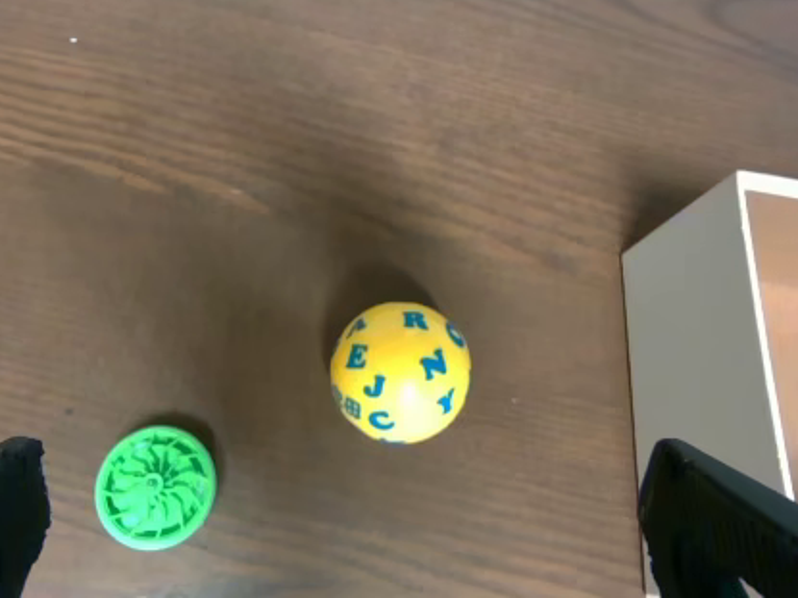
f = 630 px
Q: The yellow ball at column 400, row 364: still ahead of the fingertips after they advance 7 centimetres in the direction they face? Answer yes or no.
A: yes
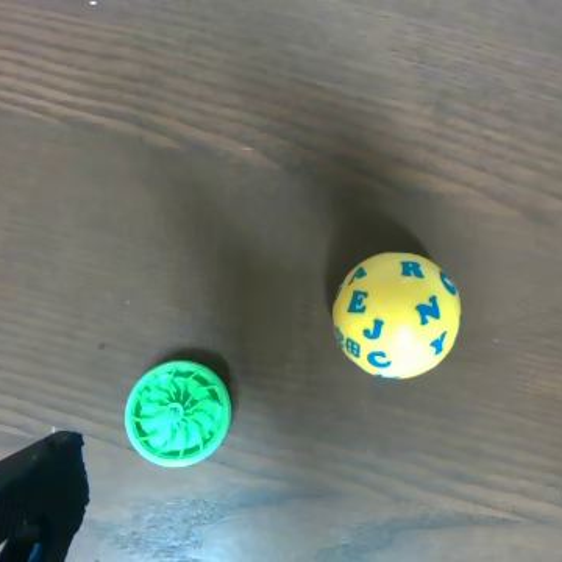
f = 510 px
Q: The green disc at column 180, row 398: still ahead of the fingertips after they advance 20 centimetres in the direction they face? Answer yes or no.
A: no
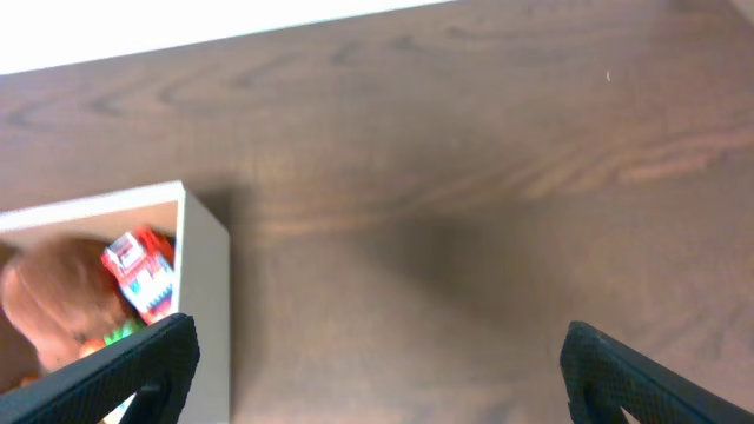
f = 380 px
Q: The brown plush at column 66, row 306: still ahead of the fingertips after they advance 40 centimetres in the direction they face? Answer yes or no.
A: no
